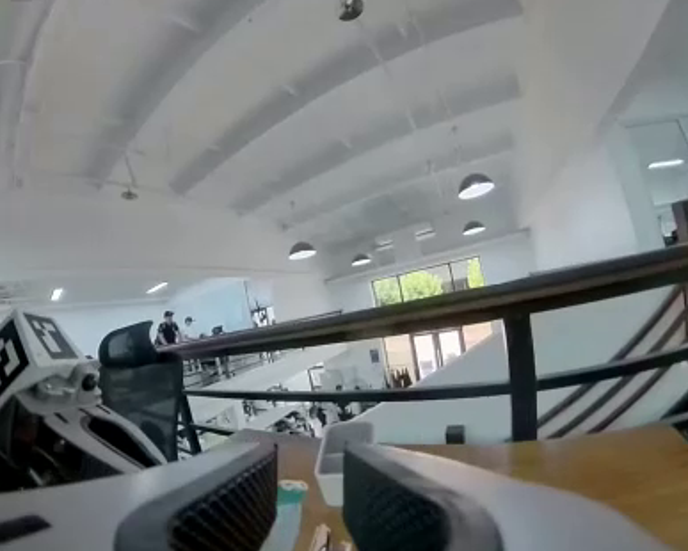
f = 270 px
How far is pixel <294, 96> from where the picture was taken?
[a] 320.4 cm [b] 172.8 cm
a
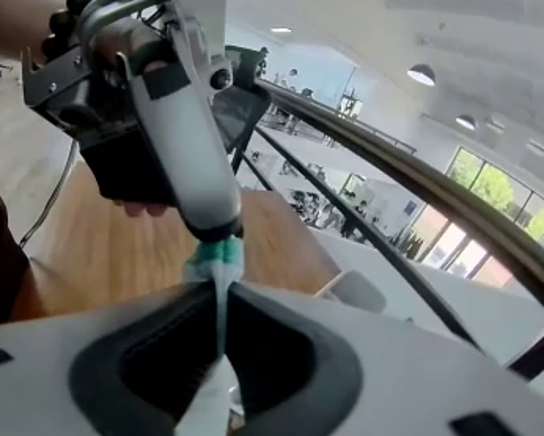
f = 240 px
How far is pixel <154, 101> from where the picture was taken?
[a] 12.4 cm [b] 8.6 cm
b
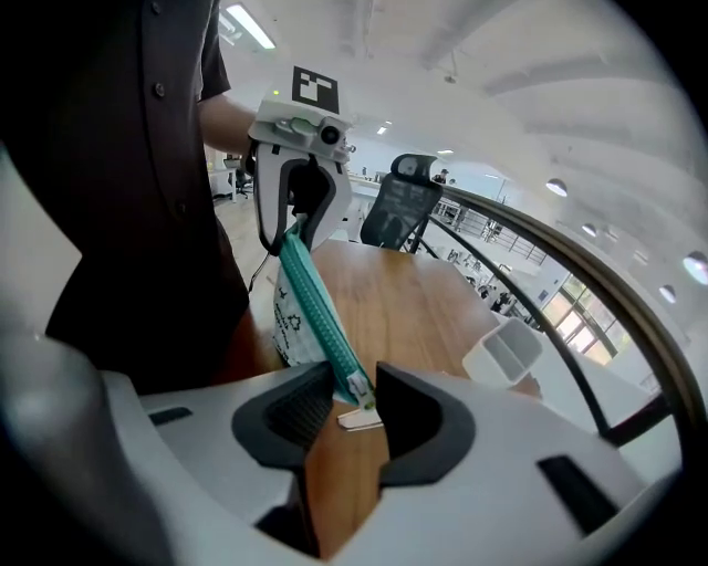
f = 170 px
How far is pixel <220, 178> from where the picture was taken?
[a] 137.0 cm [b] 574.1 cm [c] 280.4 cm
c
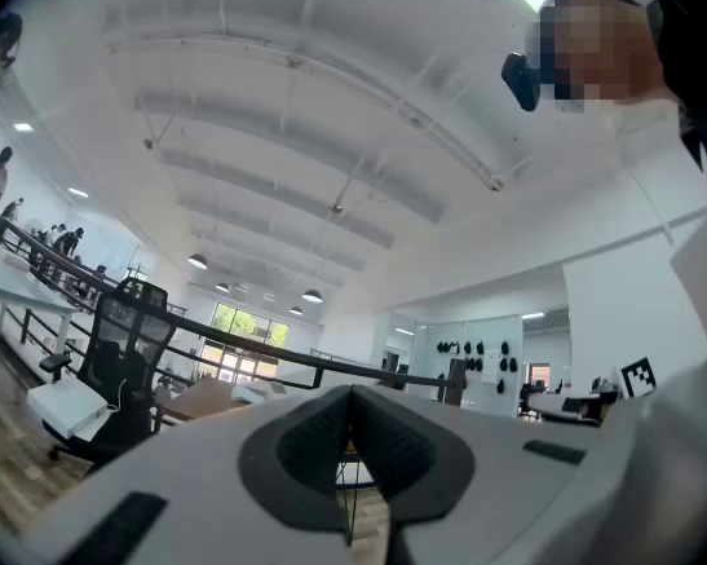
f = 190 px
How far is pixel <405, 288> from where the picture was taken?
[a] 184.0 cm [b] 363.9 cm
b
